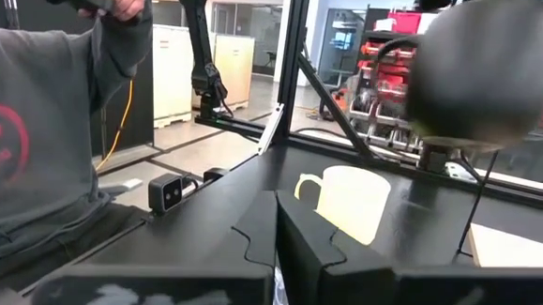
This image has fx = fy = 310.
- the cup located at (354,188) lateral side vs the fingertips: right
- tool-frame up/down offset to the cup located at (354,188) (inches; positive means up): -5
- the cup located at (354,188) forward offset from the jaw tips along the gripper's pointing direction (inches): 10
